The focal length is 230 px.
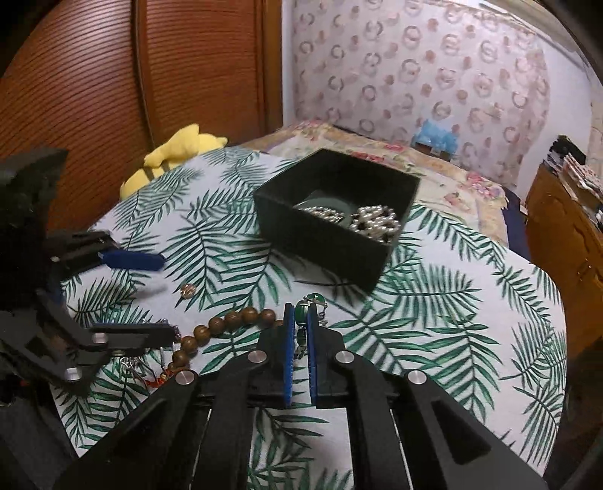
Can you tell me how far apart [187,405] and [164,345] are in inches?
3.17

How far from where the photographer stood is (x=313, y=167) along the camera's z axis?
26.5 cm

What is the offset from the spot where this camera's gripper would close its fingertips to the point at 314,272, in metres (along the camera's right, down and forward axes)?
(0.012, -0.020, 0.079)

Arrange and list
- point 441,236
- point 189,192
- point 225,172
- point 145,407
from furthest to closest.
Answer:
point 225,172 > point 189,192 > point 441,236 > point 145,407

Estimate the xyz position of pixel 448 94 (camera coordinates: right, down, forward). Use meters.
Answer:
(1.164, -1.258, 1.212)

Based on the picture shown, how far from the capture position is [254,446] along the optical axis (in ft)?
0.361

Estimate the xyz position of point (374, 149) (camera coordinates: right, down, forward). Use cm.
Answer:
(40.8, -57.8, 114.3)

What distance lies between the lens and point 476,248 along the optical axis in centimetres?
22.5

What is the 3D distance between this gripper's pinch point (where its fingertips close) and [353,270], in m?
0.076

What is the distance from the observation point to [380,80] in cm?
143.4

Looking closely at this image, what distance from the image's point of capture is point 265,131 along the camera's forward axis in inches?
51.08

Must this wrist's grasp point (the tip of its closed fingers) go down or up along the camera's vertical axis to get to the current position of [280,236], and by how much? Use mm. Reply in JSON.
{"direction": "up", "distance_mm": 53}

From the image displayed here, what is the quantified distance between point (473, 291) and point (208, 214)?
0.316 m

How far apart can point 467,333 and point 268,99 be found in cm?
148.0

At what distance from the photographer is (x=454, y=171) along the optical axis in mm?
1010

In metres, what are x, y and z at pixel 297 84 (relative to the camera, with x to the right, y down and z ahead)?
(-0.024, -1.648, 1.813)

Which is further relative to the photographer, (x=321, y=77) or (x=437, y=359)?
(x=321, y=77)

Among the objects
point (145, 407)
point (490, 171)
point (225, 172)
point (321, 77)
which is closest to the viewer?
point (145, 407)

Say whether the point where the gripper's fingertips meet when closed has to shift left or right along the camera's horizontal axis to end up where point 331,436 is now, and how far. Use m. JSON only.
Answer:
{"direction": "right", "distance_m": 0.019}

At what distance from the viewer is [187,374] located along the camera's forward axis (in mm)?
66

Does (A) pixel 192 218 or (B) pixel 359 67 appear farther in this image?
(B) pixel 359 67

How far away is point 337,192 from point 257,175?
13.2cm

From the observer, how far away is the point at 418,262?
0.698 ft

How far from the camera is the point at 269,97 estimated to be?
3.864ft

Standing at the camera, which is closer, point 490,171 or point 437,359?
point 437,359

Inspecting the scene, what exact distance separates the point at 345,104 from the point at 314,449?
2224 millimetres

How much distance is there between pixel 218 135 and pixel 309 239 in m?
1.101
